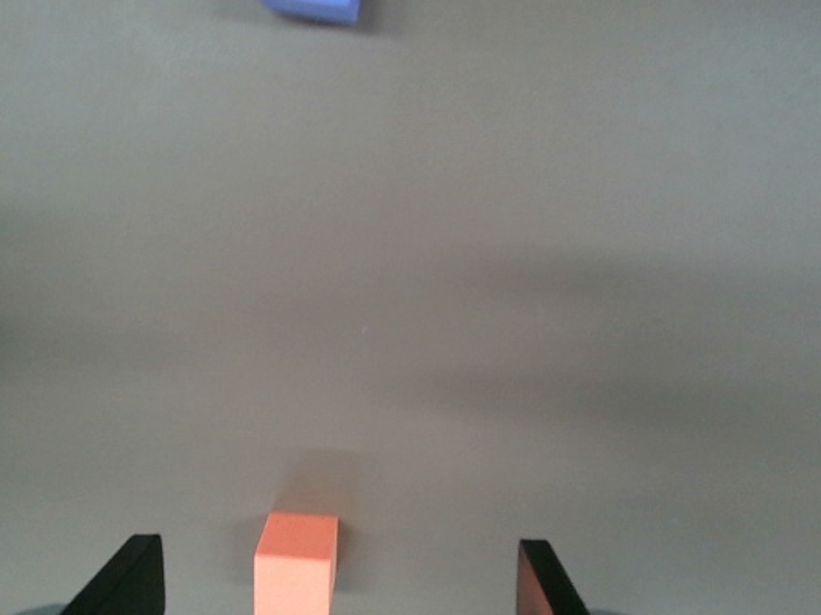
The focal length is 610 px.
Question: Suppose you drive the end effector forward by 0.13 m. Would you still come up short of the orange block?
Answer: Yes

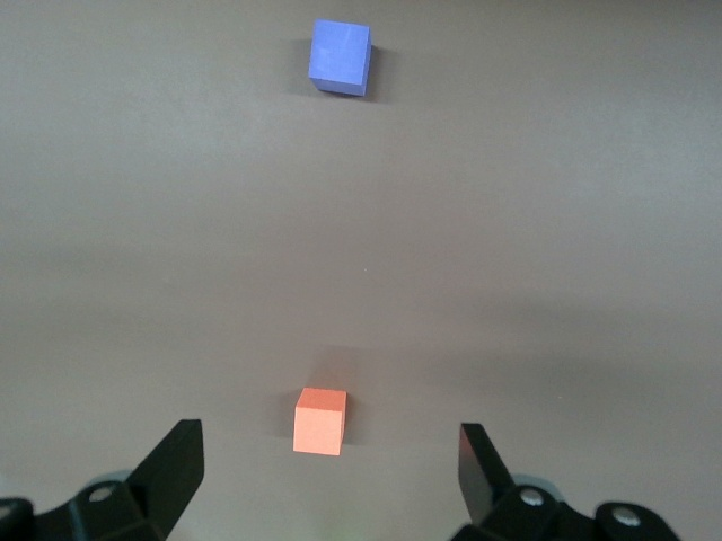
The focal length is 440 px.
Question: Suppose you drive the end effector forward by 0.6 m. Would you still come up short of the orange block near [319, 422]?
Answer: No

